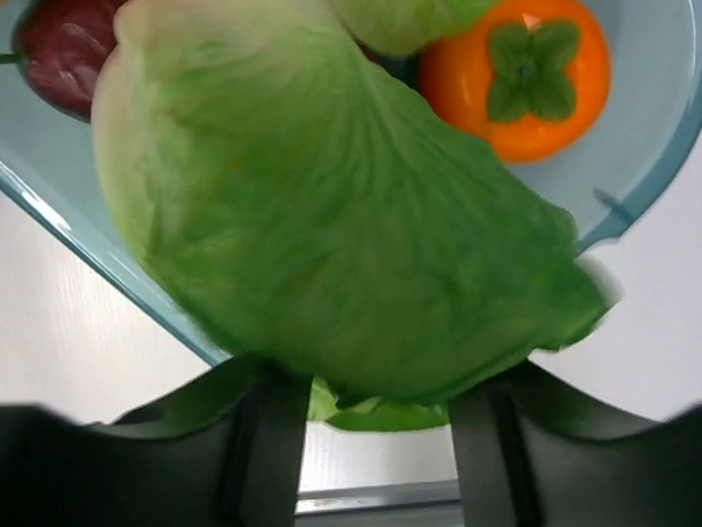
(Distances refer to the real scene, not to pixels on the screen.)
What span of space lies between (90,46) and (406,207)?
5.65 inches

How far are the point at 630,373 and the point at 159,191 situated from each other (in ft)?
1.125

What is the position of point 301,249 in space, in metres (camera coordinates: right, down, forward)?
(-0.010, -0.003, 0.106)

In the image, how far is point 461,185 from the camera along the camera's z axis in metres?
0.114

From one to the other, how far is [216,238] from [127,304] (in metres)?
0.212

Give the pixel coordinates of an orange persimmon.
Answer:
(529, 71)

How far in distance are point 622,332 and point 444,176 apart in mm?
284

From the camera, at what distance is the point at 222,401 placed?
0.272ft

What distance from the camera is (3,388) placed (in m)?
0.310

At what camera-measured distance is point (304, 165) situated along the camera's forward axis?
0.368 ft

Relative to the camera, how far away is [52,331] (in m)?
0.301

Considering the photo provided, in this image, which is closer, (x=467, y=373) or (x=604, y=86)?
(x=467, y=373)

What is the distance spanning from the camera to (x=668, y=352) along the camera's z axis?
35.1 cm

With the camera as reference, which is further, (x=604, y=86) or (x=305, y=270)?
(x=604, y=86)

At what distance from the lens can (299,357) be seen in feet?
0.345

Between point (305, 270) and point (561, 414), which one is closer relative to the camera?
point (561, 414)

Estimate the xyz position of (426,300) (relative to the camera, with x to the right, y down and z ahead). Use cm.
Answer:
(1.4, 0.7, 10.1)

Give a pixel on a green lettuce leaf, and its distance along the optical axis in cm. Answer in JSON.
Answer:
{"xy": [336, 228], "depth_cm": 10.6}

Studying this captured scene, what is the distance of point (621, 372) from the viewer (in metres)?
0.352
